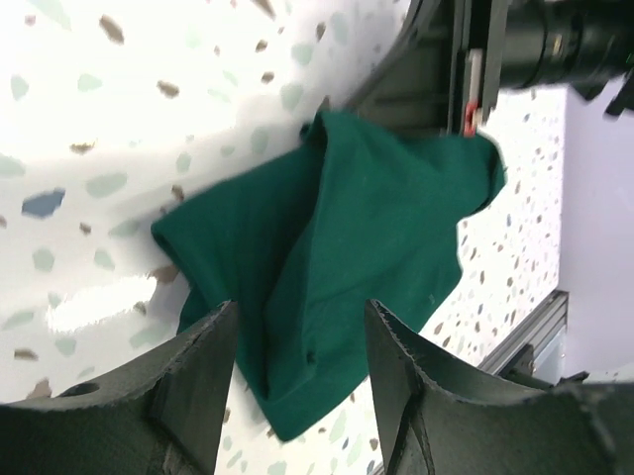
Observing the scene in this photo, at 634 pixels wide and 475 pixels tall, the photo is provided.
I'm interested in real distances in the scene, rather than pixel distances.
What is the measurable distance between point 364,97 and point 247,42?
0.085 meters

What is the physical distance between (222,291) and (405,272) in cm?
14.9

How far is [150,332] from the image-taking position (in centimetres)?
23.2

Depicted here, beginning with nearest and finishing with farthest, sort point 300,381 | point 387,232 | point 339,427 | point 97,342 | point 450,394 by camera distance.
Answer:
1. point 450,394
2. point 97,342
3. point 300,381
4. point 387,232
5. point 339,427

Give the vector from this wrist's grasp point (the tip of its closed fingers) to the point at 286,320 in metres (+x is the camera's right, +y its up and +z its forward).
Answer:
(-0.014, -0.024, 0.087)

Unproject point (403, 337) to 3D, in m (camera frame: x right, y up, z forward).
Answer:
(0.021, -0.026, 0.102)

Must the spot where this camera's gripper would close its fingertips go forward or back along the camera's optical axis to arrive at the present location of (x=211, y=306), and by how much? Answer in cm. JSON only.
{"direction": "forward", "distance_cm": 7.1}

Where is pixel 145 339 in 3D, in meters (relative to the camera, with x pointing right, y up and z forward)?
(-0.107, -0.060, 0.231)

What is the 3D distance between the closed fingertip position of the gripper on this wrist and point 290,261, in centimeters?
8.0

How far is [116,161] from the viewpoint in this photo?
0.209 m

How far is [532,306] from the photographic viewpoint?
68.1 cm

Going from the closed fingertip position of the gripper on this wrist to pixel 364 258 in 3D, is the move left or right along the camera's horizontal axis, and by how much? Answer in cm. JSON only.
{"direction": "right", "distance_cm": 3.5}

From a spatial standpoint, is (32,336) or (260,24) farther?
(260,24)

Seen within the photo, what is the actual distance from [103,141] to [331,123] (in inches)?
5.04

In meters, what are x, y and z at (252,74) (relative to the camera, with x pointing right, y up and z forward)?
(-0.048, 0.111, 0.257)

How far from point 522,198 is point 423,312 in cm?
37.2

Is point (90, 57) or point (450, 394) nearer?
point (450, 394)

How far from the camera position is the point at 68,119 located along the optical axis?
19.2 cm

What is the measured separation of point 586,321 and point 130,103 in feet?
2.928

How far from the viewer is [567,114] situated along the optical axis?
68.9cm

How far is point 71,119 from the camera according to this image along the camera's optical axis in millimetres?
193

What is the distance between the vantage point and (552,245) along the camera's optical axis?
0.713 m

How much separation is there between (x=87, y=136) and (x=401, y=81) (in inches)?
7.36

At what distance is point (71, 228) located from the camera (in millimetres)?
198

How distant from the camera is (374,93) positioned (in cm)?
25.1

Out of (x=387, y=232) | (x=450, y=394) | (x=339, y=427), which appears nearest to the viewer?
(x=450, y=394)

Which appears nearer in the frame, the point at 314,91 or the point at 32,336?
the point at 32,336
